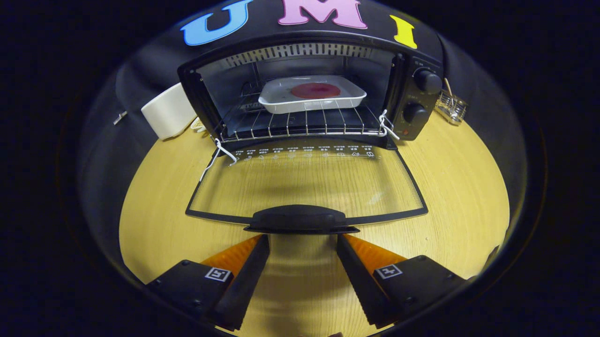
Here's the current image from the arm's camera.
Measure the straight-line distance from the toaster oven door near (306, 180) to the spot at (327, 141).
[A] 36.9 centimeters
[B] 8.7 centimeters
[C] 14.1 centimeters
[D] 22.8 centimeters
B

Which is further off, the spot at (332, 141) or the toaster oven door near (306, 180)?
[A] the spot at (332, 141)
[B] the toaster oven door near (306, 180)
A

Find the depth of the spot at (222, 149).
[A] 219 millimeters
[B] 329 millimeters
A

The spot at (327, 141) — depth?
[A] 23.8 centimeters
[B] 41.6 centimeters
A

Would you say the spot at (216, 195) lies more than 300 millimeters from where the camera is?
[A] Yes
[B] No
B

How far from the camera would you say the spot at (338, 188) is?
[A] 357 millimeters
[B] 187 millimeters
B

